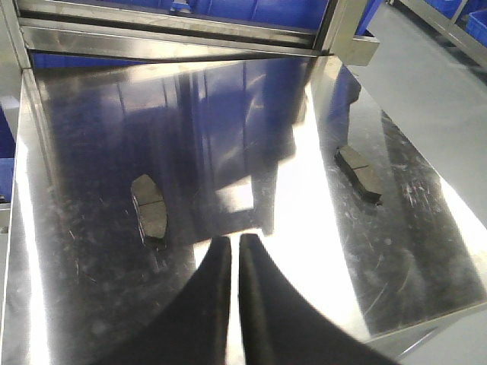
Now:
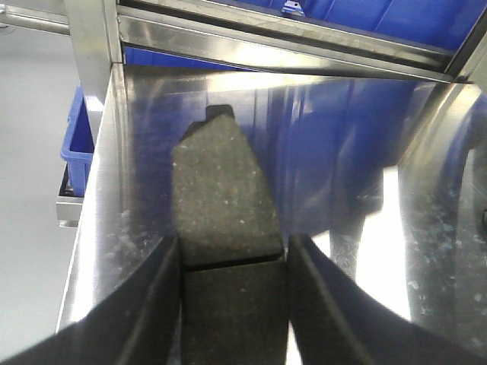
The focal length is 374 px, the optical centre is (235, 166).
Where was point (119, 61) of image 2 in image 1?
[29, 67]
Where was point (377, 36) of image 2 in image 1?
[253, 24]
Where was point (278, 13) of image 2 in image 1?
[166, 12]
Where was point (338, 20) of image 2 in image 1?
[219, 14]
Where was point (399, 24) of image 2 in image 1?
[270, 12]
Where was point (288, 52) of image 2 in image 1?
[180, 44]
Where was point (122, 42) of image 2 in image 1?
[28, 49]
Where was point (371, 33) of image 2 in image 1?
[248, 22]
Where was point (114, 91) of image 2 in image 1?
[27, 93]
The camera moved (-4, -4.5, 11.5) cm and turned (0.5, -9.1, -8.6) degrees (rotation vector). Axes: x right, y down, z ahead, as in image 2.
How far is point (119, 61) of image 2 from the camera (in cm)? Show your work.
Match in image 1: (29, 67)
Lens distortion: small
With the camera's turn undone = (29, 67) rotated by (-0.5, 9.1, 8.6) degrees = (116, 54)
Disparity in y = 54 − 61 = -7 px, too small to triangulate
Depth ≈ 56.4 cm
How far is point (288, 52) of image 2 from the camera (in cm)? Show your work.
Match in image 1: (180, 44)
Lens distortion: small
With the camera's turn undone = (180, 44) rotated by (-0.5, 9.1, 8.6) degrees = (258, 46)
Disparity in x = 258 − 288 = -30 px
Pixels from centre = 258 − 235 = 23 px
Depth = (focal length × move right − pixels from centre × move ahead) ÷ disparity = (374 × (-4) − 23 × 11.5) ÷ (-30) = (-1496 − 264.5) ÷ (-30) = -1760.5 ÷ (-30) = 58.7 cm
